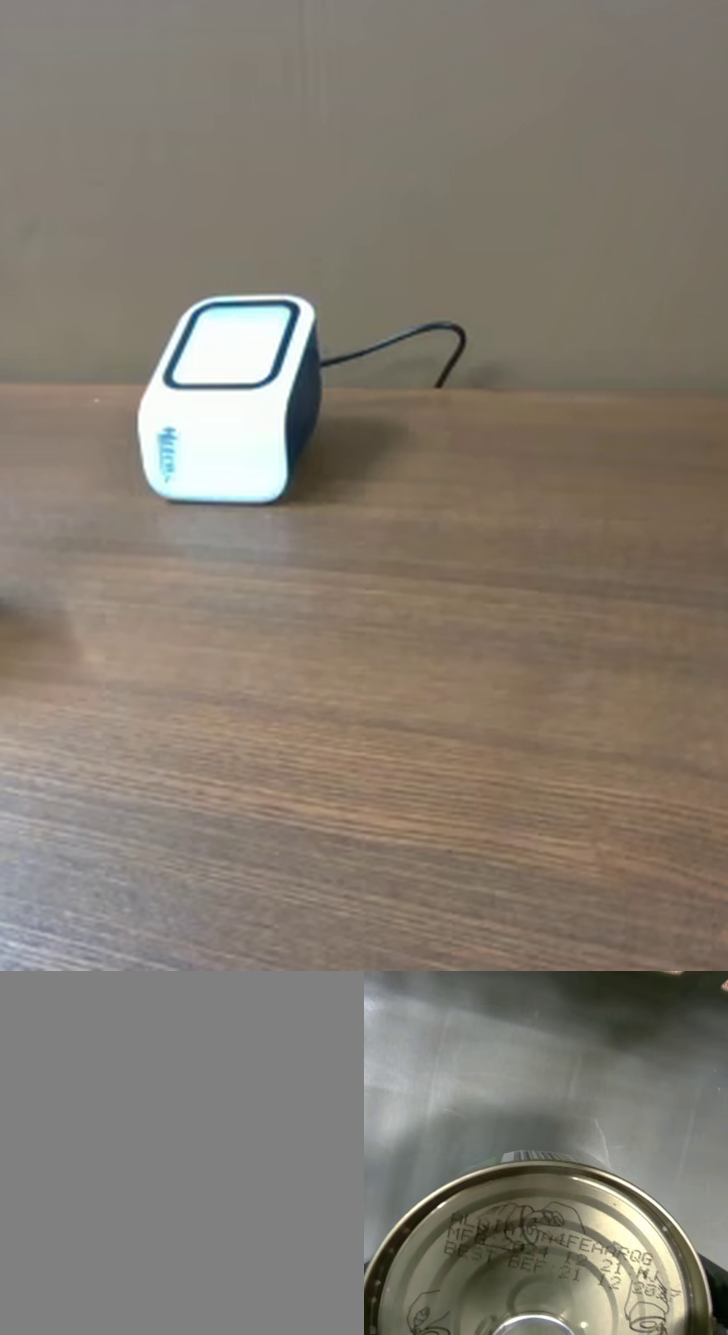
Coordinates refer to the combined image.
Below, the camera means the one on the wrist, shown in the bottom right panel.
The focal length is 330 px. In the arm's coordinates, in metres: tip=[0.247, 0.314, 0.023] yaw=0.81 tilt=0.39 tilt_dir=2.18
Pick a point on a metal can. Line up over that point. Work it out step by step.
Metal can: pixel (535, 1254)
Where the gripper would land: (537, 1269)
Gap right in the picture ≈ -0.002 m
Gap up in the picture ≈ 0.014 m
Picture right, in the arm's axes = (cos(yaw), sin(yaw)) = (cos(0.81), sin(0.81)) = (0.689, 0.724)
Picture up, in the arm's axes = (-sin(yaw), cos(yaw)) = (-0.724, 0.689)
Move = gap right × picture right + gap up × picture up = -0.002 × (0.689, 0.724) + 0.014 × (-0.724, 0.689) = (-0.012, 0.008) m
Goal = tip + move = (0.247, 0.314) + (-0.012, 0.008) = (0.235, 0.322) m
Distance to move = √((-0.012)² + 0.008²) = 0.014 m
Lined up to begin with (within 0.02 m)? 0.014 < 0.02, so yes
